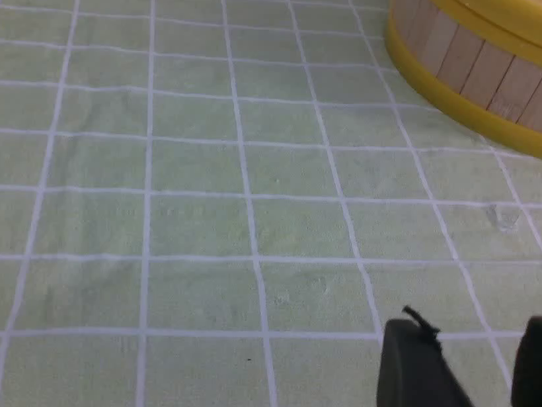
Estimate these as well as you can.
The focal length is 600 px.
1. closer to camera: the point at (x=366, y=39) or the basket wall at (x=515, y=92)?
The basket wall at (x=515, y=92)
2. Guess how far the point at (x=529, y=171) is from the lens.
34.4 cm
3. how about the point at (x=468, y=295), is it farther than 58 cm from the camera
No
